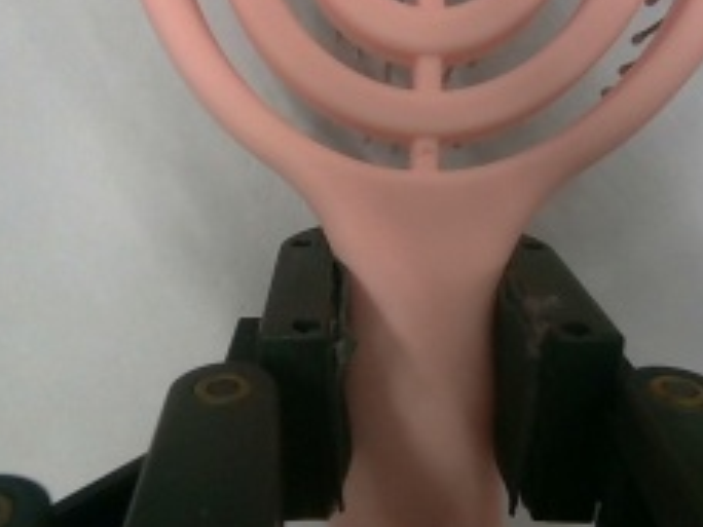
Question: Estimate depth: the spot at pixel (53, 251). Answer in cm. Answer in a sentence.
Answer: The camera is separated from the spot at pixel (53, 251) by 11.7 cm.

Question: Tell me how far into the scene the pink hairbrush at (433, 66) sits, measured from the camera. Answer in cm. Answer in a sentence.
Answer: From where the picture was taken, the pink hairbrush at (433, 66) is about 7.0 cm away.

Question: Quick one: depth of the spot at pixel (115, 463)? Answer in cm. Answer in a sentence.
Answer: The spot at pixel (115, 463) sits 11.6 cm from the camera.

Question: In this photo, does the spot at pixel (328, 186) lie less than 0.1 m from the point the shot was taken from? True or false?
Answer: true

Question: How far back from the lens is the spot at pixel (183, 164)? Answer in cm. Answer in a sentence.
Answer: From the lens, the spot at pixel (183, 164) is about 11.9 cm away.

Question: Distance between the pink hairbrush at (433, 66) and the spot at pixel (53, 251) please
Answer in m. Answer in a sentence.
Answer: The direct distance between the pink hairbrush at (433, 66) and the spot at pixel (53, 251) works out to 0.079 m.

